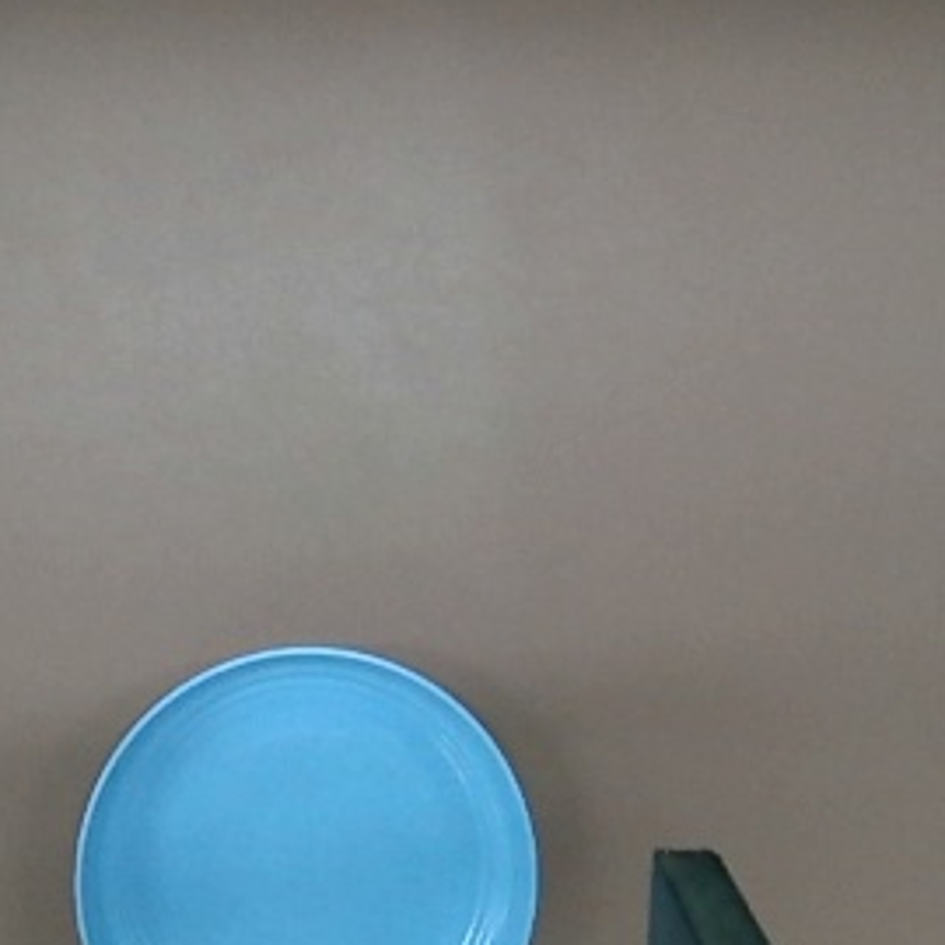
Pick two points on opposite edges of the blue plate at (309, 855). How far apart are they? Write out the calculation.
Real size ≈ 19.7 cm
Edge pixels: (78, 882), (533, 882)
Apparent size = 533 - 78 = 455 px
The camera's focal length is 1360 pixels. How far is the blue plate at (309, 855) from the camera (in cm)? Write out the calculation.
Distance from the camera = focal length * real size / apparent size = 1360 * 19.7 / 455 = 58.9 cm
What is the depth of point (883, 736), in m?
0.62
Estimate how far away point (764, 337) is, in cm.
62.6
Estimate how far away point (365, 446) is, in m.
0.62
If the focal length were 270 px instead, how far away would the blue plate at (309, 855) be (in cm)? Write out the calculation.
Distance from the camera = focal length * real size / apparent size = 270 * 19.7 / 455 = 11.7 cm
